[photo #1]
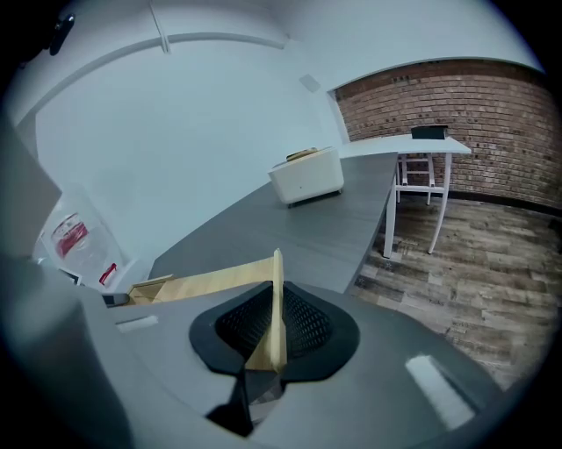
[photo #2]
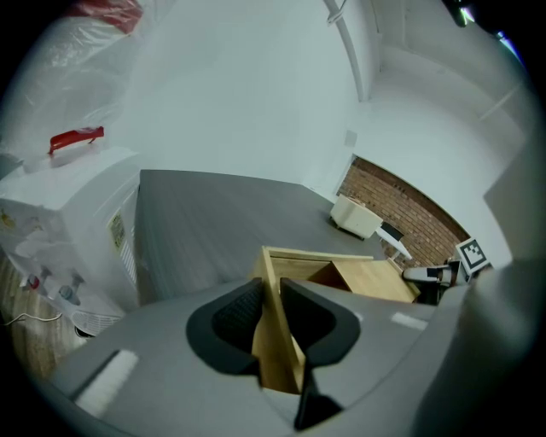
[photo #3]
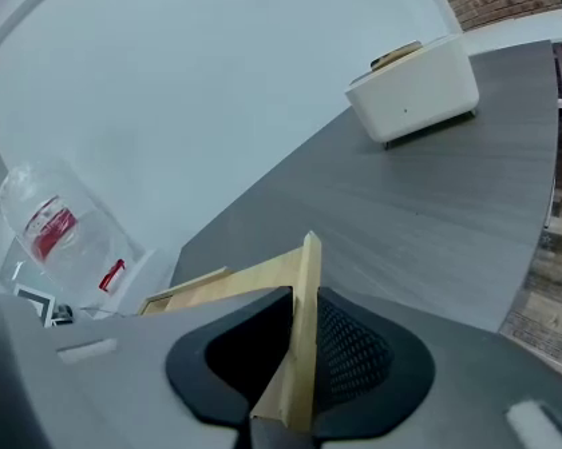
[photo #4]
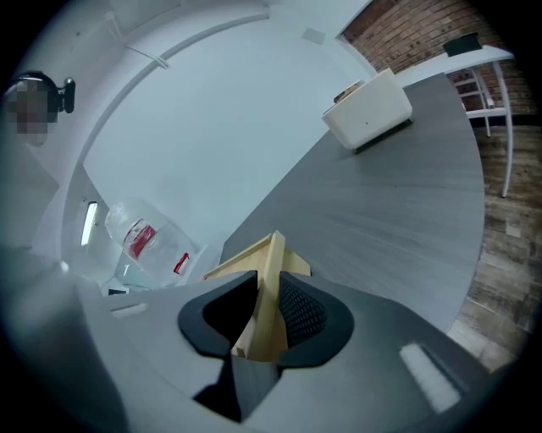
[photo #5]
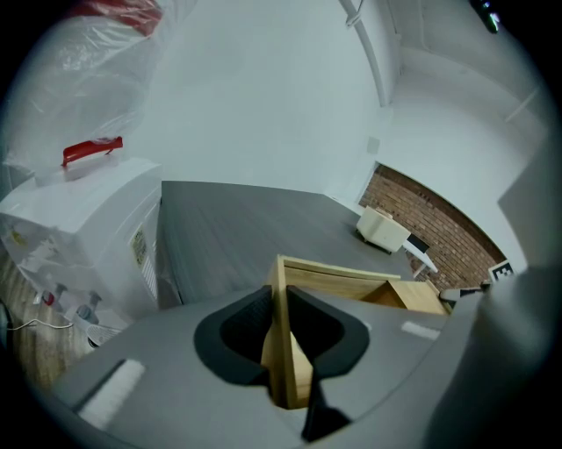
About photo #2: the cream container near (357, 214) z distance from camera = 46.3cm
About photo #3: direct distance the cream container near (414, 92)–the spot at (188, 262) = 68.1cm
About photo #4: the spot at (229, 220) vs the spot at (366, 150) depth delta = 50.1cm
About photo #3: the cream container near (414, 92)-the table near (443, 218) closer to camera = The table
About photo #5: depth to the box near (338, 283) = 14.4cm
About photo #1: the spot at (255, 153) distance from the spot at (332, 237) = 86.3cm
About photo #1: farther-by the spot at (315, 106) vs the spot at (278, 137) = 22.2cm
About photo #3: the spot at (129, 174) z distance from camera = 65.2cm
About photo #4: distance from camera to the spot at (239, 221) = 76.8cm
